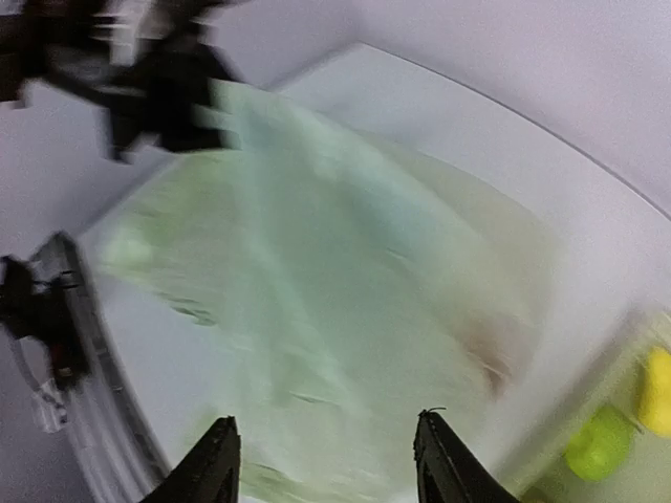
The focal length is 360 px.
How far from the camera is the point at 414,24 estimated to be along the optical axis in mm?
590

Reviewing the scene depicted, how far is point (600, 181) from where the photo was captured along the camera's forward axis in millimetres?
421

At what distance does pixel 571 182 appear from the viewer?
42.9 centimetres

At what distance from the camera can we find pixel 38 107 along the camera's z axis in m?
0.392

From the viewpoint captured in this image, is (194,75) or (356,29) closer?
(194,75)

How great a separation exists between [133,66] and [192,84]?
40 mm

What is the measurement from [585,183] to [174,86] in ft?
1.706

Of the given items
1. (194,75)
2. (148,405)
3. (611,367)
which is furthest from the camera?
(148,405)

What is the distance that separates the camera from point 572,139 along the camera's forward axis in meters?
0.480

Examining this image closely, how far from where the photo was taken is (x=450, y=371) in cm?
34.3

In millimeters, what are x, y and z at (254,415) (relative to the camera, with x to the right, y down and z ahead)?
(-79, 176, 356)

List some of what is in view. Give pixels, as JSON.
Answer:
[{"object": "blurred bag", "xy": [346, 262]}]

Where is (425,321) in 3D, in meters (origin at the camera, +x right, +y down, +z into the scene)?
(0.105, 0.075, 0.376)

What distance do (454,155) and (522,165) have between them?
103mm

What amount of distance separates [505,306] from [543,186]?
196 millimetres

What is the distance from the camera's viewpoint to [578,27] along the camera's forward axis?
34.3 cm

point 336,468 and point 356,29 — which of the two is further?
point 356,29

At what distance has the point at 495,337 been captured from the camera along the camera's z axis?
13.81 inches
